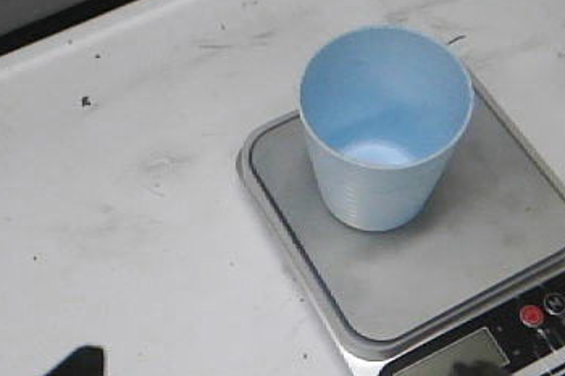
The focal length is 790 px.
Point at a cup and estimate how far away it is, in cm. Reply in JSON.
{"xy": [386, 96], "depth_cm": 38.4}
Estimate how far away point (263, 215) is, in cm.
45.3
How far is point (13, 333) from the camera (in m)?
0.425
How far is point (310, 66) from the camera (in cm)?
34.6
